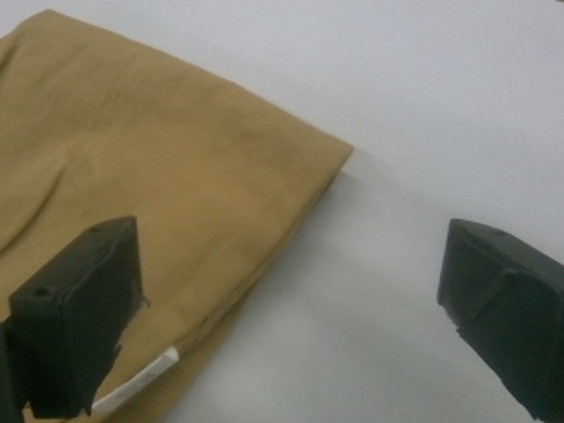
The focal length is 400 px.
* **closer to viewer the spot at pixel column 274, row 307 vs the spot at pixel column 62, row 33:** The spot at pixel column 274, row 307
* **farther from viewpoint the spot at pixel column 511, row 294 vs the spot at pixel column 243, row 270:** The spot at pixel column 243, row 270
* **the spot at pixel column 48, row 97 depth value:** 7.0 in
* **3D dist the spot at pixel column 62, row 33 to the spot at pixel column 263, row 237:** 5.8 in
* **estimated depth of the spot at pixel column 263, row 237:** 5.5 in
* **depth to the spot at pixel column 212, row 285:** 5.2 in
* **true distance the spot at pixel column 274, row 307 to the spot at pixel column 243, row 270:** 1.2 in
